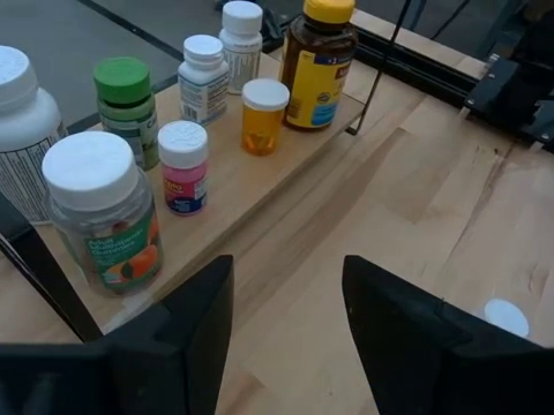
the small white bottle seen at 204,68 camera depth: 0.37 m
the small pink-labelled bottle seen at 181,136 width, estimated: 0.03 m
